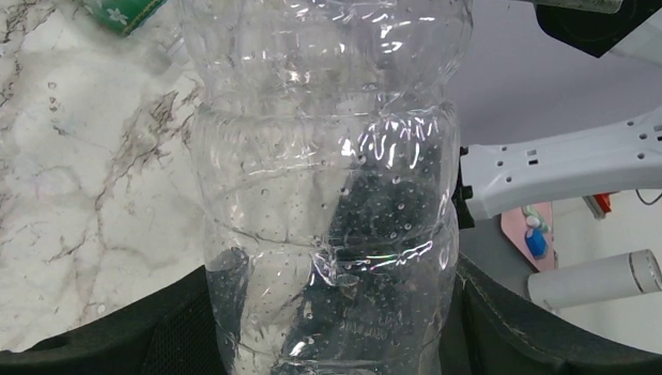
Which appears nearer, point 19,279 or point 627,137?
point 19,279

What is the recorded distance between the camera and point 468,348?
0.10 metres

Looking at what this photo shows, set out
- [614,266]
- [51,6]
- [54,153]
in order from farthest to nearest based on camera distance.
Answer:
1. [614,266]
2. [51,6]
3. [54,153]

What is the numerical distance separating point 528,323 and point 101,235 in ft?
1.08

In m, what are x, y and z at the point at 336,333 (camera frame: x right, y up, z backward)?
(0.001, -0.030, -0.093)

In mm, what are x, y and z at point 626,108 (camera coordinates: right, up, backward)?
(450, 121, -678)

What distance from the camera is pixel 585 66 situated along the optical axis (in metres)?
0.66

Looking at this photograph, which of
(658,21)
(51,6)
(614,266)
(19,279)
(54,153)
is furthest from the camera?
(614,266)

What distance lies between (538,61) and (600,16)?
18.60 inches

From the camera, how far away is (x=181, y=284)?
0.11 metres

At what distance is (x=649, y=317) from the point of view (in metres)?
1.78

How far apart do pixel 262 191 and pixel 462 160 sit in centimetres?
38.1

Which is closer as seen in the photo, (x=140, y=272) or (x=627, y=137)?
(x=140, y=272)

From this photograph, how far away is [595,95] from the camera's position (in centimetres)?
67.9

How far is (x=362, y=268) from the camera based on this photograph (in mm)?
92

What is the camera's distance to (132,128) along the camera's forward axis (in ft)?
1.27

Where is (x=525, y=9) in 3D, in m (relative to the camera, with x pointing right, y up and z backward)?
(0.268, 0.246, -0.624)

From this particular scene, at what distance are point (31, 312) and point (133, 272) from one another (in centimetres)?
6.8

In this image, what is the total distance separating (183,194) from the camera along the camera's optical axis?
0.40 m

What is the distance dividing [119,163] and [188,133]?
73 mm

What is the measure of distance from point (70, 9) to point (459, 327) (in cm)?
40.7

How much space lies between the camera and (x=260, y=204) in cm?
10.0
